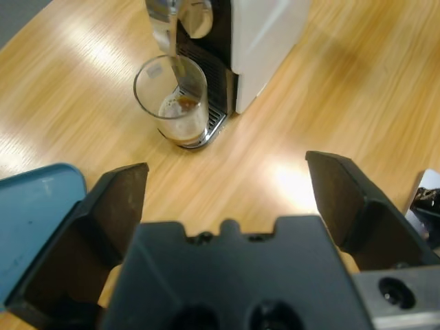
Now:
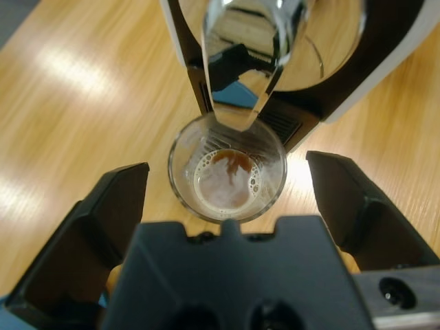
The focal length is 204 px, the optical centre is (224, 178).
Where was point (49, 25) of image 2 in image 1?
[77, 1]
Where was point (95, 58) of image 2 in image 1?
[107, 29]
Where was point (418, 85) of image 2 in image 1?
[353, 80]
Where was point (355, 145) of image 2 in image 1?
[290, 117]
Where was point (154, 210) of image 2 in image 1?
[130, 143]
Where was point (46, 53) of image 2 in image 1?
[71, 21]
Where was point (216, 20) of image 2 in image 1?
out of view
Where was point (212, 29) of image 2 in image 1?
out of view
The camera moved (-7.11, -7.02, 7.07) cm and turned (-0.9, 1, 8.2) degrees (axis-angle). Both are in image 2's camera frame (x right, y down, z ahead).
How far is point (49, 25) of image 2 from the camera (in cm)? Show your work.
In image 1: (77, 1)
Lens distortion: too large to triangulate
Estimated depth ≈ 27.1 cm
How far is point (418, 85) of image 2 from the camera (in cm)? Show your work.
In image 1: (353, 80)
Lens distortion: too large to triangulate
Estimated depth ≈ 24.9 cm
